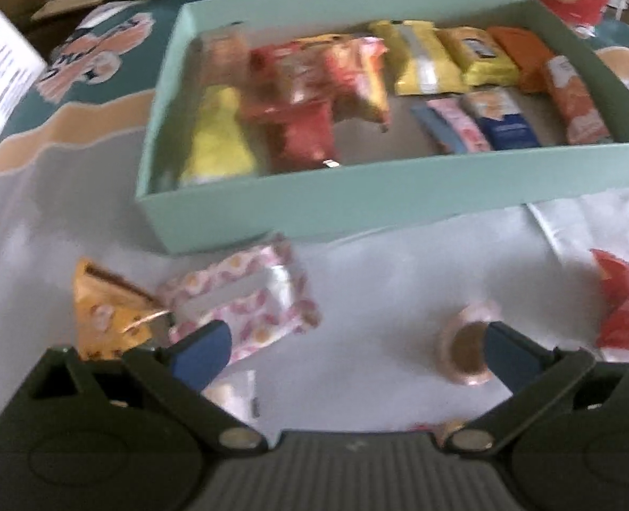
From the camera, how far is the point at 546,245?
0.772ft

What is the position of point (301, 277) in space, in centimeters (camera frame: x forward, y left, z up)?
(21.7, 0.7, -1.2)

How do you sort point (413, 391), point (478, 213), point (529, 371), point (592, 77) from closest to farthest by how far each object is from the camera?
point (529, 371), point (413, 391), point (478, 213), point (592, 77)

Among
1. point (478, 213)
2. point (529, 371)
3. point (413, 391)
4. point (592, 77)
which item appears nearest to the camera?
point (529, 371)

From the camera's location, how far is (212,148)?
203 mm

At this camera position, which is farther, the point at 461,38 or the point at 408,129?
the point at 461,38

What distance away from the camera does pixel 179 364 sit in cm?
10.4

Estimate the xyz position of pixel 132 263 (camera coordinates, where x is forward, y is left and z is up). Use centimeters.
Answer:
(23.5, 11.7, -0.7)

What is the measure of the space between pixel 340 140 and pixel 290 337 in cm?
14.8

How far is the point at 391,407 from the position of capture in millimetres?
192

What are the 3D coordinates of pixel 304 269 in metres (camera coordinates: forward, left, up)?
(0.232, 0.006, -0.008)

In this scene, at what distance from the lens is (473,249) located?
236mm

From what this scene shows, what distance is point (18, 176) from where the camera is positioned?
0.916 ft

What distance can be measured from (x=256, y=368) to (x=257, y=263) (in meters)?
0.059

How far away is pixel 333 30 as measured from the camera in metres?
0.351

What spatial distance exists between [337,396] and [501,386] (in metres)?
0.090

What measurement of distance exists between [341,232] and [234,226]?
6.5 centimetres

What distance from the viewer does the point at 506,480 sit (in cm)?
4.9

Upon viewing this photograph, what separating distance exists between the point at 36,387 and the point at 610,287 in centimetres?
28.5

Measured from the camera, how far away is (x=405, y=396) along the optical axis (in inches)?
7.66

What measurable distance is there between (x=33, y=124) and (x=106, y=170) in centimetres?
15.1

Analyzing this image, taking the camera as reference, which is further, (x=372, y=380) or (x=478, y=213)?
(x=478, y=213)

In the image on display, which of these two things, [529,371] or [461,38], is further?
[461,38]
